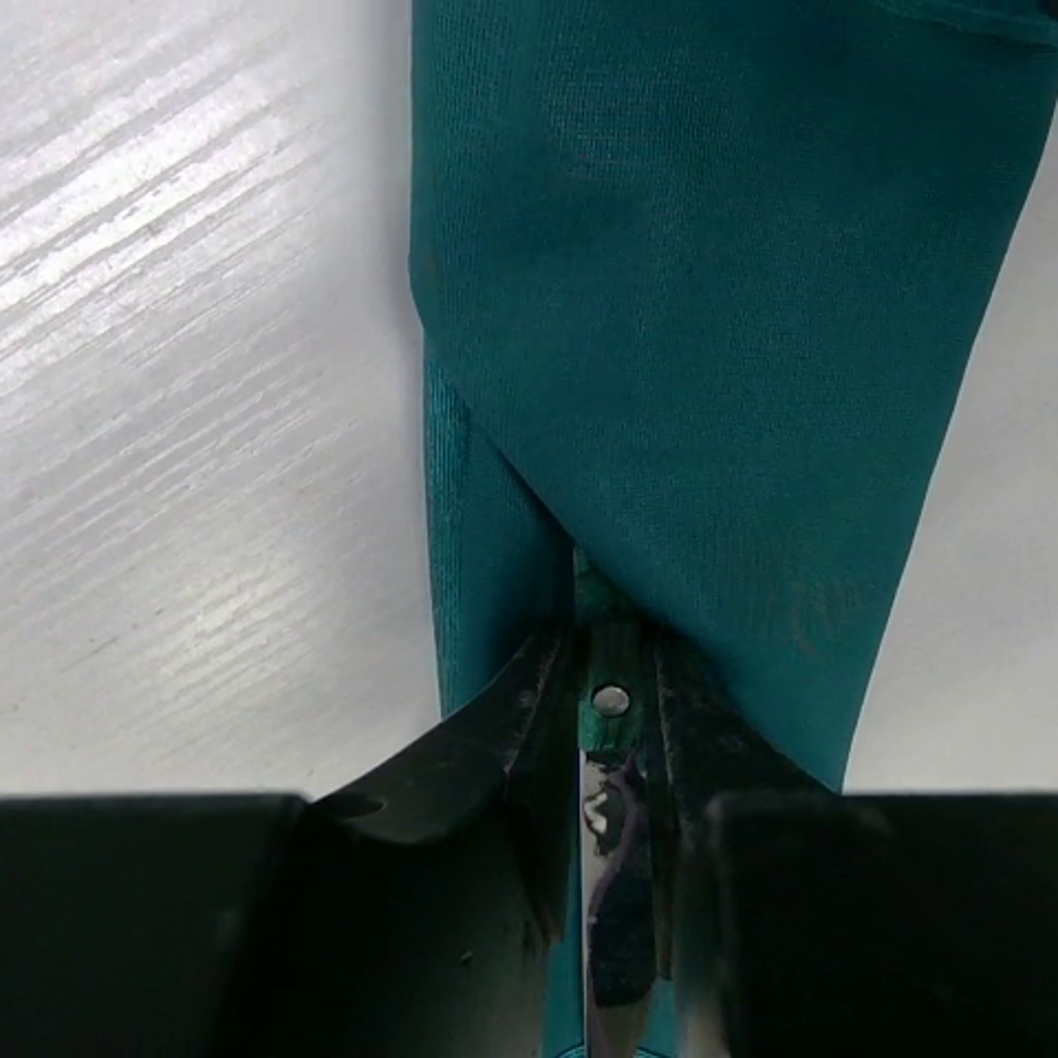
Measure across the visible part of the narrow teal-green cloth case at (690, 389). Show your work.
True size ~ 8.6 cm
Edge pixels: (427, 387), (956, 393)
Size in the image = sqrt((956 - 427)**2 + (393 - 387)**2) = 529 px
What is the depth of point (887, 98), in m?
0.120
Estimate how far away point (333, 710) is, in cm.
15.7
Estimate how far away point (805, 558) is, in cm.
14.9
